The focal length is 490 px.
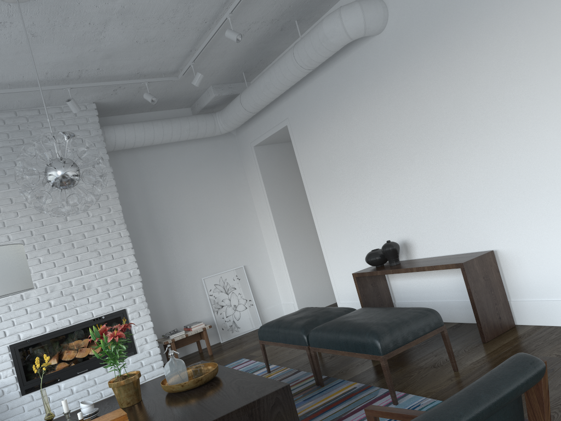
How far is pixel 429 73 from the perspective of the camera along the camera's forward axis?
404 cm

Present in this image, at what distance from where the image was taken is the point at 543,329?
11.7 feet

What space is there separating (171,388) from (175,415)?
15.6 inches

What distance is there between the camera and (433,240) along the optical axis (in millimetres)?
4392

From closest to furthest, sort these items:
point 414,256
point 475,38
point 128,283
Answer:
point 475,38, point 414,256, point 128,283

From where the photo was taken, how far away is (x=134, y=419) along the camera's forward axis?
2772 mm

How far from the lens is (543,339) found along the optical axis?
3.39 meters

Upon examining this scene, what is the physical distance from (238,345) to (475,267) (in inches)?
127

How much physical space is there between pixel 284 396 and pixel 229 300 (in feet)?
13.2

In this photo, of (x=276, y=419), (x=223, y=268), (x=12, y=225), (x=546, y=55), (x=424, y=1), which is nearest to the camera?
(x=276, y=419)

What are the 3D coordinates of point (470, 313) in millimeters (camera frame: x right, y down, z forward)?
(1644, 892, 4196)

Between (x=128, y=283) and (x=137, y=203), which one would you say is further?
(x=137, y=203)

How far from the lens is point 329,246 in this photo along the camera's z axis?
18.9 feet

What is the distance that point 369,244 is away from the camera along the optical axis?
5144mm

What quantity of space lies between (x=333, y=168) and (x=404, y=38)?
1.63 meters

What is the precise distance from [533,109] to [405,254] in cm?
184

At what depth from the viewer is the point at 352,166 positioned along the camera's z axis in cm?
511

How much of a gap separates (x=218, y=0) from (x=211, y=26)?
0.44 meters

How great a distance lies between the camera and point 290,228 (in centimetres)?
685

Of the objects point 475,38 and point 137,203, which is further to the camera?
point 137,203

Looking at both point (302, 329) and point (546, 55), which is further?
point (302, 329)

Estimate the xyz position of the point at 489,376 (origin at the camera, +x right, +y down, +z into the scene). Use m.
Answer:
(0.57, 0.45, 1.32)

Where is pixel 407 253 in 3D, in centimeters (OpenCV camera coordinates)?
(123, 42, 470)
